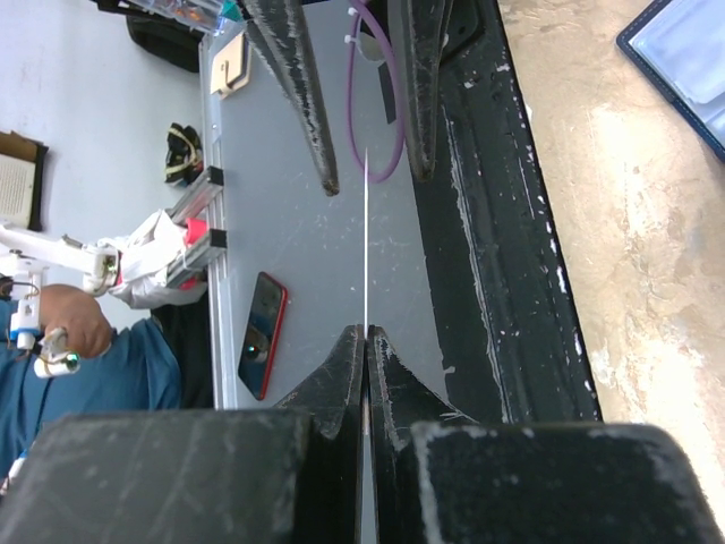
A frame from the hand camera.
Estimate how far from the lens the point at (595,78) is. Answer in a sentence. -> The camera sees the point at (595,78) at a depth of 28 cm.
Distance of the point at (167,73) from the lens? Answer in a sentence. -> The camera is separated from the point at (167,73) by 258 cm.
What depth does the camera see the point at (615,308) at? Answer in a sentence. -> The estimated depth of the point at (615,308) from the camera is 27 cm.
